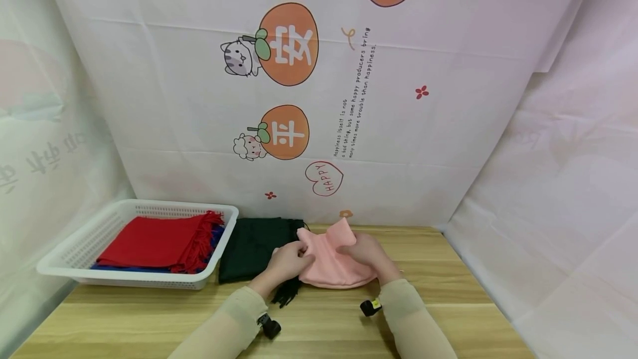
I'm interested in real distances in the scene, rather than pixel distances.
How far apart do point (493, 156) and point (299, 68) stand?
59.3cm

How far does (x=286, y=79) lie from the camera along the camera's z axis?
1.713 feet

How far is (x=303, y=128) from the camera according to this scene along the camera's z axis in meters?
0.596

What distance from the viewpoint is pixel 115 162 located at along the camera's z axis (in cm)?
63.5

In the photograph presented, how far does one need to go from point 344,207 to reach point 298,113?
36.5 centimetres

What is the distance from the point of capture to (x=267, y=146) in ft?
2.027

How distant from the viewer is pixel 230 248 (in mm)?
655

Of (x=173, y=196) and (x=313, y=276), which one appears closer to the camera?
(x=313, y=276)

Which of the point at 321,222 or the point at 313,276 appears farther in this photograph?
the point at 321,222

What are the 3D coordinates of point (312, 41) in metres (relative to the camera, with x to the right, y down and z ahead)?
(0.000, -0.314, 0.488)

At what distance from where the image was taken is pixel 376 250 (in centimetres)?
54.0

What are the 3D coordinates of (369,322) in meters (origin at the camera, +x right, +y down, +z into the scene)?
(0.125, 0.355, 0.527)

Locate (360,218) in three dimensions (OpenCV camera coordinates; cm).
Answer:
(16.1, 14.8, 80.1)

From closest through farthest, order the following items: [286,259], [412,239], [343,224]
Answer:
[286,259] < [343,224] < [412,239]

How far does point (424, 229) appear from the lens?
0.834 metres

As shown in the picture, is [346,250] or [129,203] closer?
[346,250]

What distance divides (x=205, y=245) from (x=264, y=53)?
0.501 m

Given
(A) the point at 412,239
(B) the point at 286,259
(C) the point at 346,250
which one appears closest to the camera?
(B) the point at 286,259

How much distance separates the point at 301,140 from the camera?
24.15 inches

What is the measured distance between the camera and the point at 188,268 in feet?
1.763

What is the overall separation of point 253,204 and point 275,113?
1.098ft

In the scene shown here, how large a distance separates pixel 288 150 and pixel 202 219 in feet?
1.005

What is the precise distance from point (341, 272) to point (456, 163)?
0.469 m
